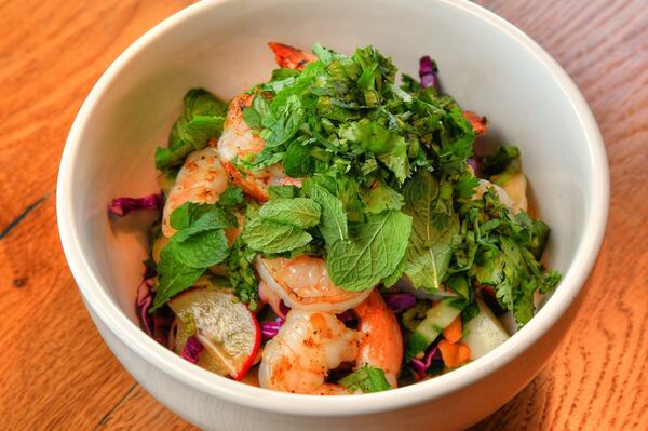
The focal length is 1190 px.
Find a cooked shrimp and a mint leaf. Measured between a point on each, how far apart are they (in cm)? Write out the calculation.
Cooked shrimp: at (331, 348), depth ≈ 37.2 cm
Mint leaf: at (429, 230), depth ≈ 38.4 cm
Difference in the image plane ≈ 4.8 cm
Depth difference = 38.4 − 37.2 = 1.2 cm
Straight-line distance = √(difference in the image plane² + depth difference²) = √(4.8² + 1.2²) = 4.9 cm
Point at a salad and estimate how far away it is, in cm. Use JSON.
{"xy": [336, 230], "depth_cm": 36.8}
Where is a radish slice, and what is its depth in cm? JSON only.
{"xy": [217, 330], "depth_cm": 39.4}
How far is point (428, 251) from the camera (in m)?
0.381
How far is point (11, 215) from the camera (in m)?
0.474
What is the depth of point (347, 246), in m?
0.367
